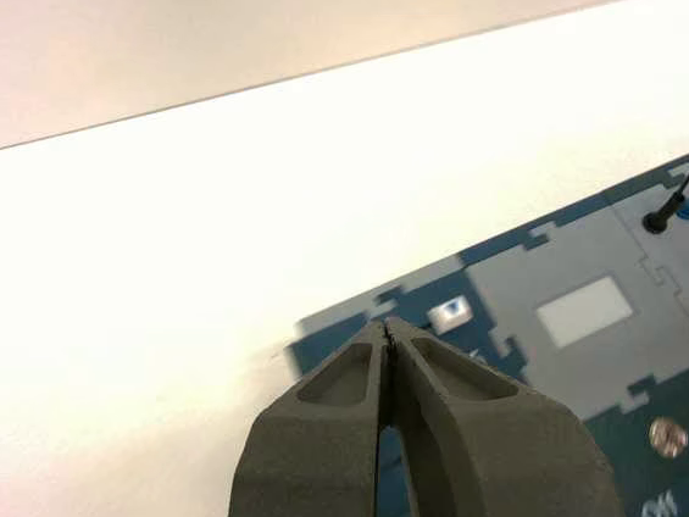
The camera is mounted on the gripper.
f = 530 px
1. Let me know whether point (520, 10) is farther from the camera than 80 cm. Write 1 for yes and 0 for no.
0
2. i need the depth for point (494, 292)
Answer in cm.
Point (494, 292) lies at roughly 29.7 cm from the camera.
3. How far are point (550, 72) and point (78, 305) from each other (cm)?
Point (78, 305) lies at a distance from point (550, 72) of about 43.5 cm.
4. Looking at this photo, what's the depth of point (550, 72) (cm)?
The distance between the lens and point (550, 72) is 46.1 cm.
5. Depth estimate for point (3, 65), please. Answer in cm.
The distance between the lens and point (3, 65) is 37.5 cm.
